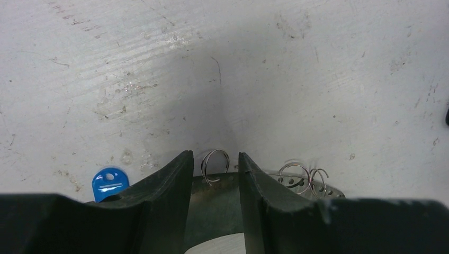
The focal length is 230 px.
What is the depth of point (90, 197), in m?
0.16
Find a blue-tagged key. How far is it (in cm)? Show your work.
Pixel: (109, 182)
Opposite edges: (93, 189), (124, 173)
Apparent size = sqrt((124 - 93)^2 + (189 - 173)^2) = 35 px
Actual size: about 2.3 cm
Distance from the camera = focal length * actual size / apparent size = 230 * 2.3 / 35 = 15.1 cm
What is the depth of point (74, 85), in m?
0.14
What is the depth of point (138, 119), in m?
0.15
